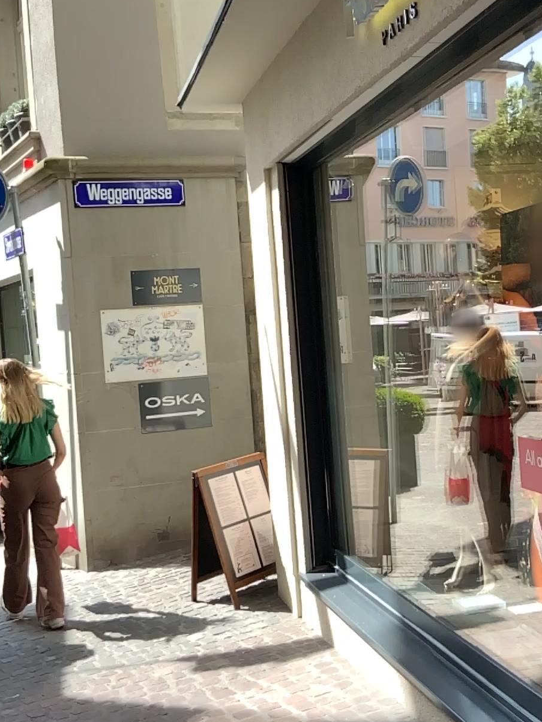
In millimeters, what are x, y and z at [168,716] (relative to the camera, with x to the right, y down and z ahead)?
(-417, 1463, 4019)

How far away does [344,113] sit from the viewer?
12.7 feet

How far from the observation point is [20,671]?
497 cm

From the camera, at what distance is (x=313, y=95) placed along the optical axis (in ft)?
14.1

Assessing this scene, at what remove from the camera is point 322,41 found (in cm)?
412

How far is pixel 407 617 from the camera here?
4.14 metres

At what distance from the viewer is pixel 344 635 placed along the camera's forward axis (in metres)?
4.59

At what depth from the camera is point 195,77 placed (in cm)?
480

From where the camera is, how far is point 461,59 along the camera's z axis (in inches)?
122

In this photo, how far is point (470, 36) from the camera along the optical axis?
2908 mm
